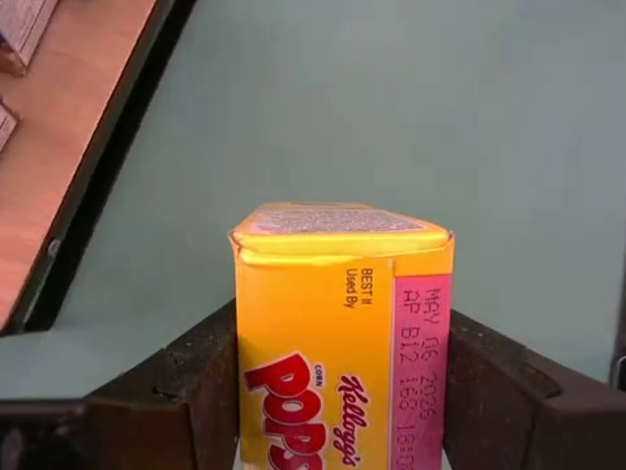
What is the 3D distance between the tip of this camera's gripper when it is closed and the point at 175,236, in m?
0.124

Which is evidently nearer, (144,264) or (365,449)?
(365,449)

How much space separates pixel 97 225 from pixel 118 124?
0.053 m

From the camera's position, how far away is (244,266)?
6.8 cm

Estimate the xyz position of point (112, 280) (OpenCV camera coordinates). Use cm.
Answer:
(-9.5, 2.1, 19.5)

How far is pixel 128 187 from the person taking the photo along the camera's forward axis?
20.5 centimetres

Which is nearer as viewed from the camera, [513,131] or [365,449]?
[365,449]

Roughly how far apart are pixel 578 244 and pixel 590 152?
0.215 ft

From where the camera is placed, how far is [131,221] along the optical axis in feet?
0.664

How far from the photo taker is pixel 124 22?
0.177 m

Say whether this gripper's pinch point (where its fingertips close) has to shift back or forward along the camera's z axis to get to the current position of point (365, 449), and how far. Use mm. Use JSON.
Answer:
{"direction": "back", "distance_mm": 34}

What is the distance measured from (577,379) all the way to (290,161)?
184 mm

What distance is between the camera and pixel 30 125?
0.159 meters

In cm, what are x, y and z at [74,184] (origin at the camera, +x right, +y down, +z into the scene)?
(-9.7, -2.0, 16.7)

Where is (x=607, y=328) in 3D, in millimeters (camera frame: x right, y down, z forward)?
(180, 57, 264)

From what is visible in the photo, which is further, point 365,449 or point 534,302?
point 534,302

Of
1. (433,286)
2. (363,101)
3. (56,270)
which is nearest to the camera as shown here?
(433,286)

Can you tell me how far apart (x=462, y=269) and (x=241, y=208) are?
130 millimetres

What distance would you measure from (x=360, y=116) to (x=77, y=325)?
18.5 cm

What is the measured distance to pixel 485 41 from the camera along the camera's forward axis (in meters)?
0.283

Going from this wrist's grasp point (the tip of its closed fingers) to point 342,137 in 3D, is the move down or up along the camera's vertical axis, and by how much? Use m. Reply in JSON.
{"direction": "up", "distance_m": 0.075}

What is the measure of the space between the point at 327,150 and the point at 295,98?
0.035 m

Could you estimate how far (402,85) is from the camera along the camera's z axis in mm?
259

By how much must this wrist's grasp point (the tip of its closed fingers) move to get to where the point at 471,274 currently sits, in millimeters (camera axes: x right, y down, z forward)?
(85, 3, 136)

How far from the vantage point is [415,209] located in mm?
245

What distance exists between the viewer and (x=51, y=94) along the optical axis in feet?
0.537

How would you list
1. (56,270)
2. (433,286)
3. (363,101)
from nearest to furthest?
(433,286) → (56,270) → (363,101)
